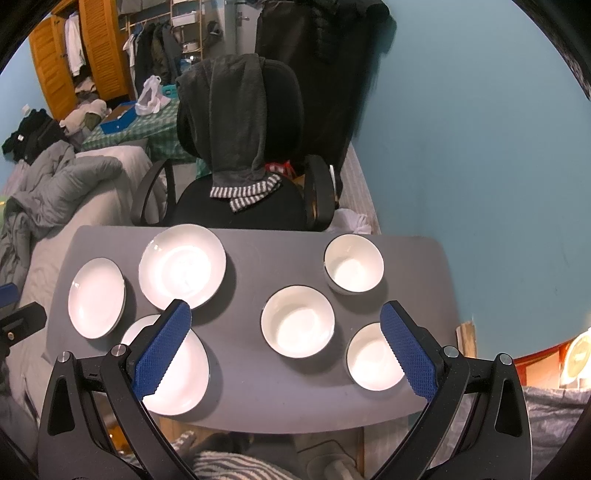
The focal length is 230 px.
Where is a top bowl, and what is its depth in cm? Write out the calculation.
Location: (354, 262)
Opposite edges: (353, 234), (353, 293)
Span in pixels = 293 - 234 = 59 px
Real span ≈ 10.7 cm
Depth = focal length · real span / span in pixels = 230 · 10.7 / 59 = 41.7 cm
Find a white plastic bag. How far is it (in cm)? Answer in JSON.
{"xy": [150, 102], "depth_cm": 125.5}
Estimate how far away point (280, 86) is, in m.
0.59
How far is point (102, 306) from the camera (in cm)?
33.0
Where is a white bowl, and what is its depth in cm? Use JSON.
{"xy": [183, 262], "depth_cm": 39.4}
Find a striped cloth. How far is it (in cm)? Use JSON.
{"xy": [243, 197], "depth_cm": 76.0}
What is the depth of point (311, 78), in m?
0.77
